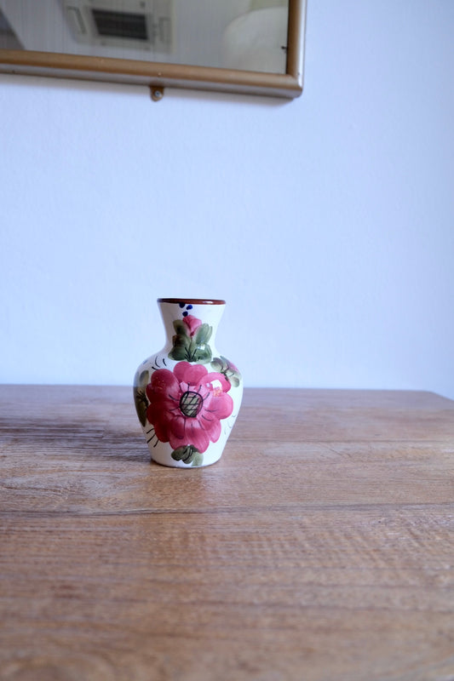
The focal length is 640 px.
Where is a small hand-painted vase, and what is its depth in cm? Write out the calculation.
Pixel: (188, 388)
Edge pixels: (185, 466), (192, 300)
Span in pixels = √((192 − 185)² + (466 − 300)²) = 166 px
Actual span ≈ 10.1 cm
Distance from the camera = focal length × actual span ÷ span in pixels = 640 × 10.1 ÷ 166 = 38.9 cm
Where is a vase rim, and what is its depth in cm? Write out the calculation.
Pixel: (191, 300)
Edge pixels: (158, 300), (225, 302)
Span in pixels = √((225 − 158)² + (302 − 300)²) = 67 px
Actual span ≈ 4.0 cm
Distance from the camera = focal length × actual span ÷ span in pixels = 640 × 4.0 ÷ 67 = 38.2 cm
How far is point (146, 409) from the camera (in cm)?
38.6
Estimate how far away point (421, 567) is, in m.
0.286
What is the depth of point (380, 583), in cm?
27.3
